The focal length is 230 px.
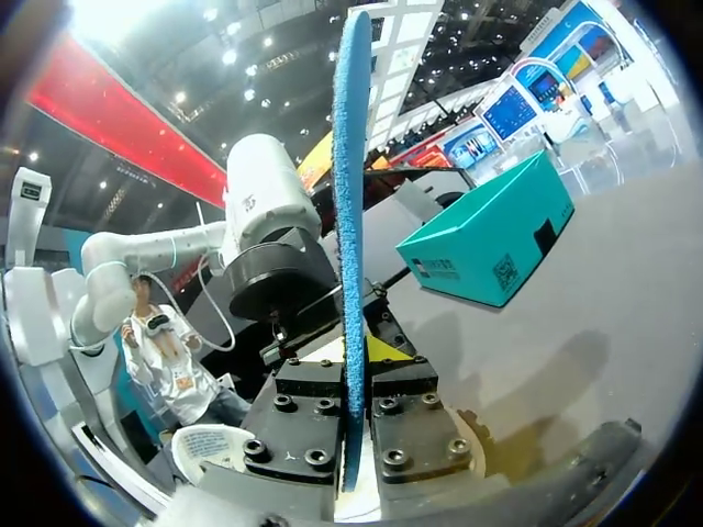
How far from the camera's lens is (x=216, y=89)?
377.9 cm

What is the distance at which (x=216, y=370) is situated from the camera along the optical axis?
7.042 ft

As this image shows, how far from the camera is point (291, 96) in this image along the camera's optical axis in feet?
16.787

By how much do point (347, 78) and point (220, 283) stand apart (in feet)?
9.659

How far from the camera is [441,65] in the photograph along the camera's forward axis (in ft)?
19.572

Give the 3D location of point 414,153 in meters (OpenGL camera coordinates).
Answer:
(2.039, 3.387, -7.155)

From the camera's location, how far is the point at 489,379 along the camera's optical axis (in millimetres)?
194

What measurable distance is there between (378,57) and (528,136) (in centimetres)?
501.8

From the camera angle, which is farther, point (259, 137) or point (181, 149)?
point (181, 149)

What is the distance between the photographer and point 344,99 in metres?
0.064

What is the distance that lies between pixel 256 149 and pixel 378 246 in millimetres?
2393

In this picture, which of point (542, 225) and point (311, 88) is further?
point (311, 88)

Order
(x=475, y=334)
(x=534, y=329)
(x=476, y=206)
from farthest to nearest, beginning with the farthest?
(x=476, y=206) → (x=475, y=334) → (x=534, y=329)

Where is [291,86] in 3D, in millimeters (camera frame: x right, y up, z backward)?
(-1656, 4442, -4854)

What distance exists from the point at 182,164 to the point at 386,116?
6482mm

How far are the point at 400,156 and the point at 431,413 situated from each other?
8.010 m

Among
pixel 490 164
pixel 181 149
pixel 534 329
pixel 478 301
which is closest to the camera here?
pixel 534 329

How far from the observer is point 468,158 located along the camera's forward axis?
6.689 metres

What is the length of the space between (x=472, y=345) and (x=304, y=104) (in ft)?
23.000

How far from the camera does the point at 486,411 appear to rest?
157 mm

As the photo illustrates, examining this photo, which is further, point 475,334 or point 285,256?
point 475,334

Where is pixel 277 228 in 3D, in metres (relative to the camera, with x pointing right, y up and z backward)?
(-0.076, 0.025, -0.222)

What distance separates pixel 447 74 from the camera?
635.0cm
